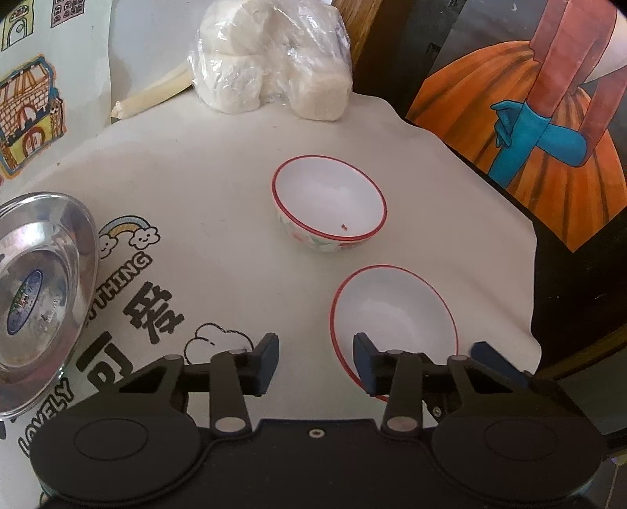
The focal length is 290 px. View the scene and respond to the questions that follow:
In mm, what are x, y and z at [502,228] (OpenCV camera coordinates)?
(253, -56, 337)

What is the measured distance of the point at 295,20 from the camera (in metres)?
0.218

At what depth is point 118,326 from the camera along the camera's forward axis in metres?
0.151

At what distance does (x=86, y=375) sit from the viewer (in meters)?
0.128

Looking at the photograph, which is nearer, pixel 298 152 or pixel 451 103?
pixel 298 152

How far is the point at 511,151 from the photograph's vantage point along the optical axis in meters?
0.539

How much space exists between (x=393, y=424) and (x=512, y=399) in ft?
0.117

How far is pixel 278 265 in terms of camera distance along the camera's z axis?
0.211 meters

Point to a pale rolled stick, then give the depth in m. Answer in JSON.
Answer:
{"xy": [153, 94], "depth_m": 0.252}

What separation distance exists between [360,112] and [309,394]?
1.232 ft

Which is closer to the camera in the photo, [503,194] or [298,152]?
[298,152]

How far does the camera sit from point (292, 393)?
16.5cm

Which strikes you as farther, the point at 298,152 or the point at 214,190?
the point at 298,152

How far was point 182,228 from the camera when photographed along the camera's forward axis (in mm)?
202

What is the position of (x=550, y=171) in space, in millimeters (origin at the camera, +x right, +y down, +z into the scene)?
(562, -235, 504)

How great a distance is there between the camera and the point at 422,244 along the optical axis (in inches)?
10.50

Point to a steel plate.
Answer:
[39,282]

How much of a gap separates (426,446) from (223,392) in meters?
0.053

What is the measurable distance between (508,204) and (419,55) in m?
0.403

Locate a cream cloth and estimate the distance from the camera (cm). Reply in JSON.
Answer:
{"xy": [220, 184], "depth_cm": 23.6}
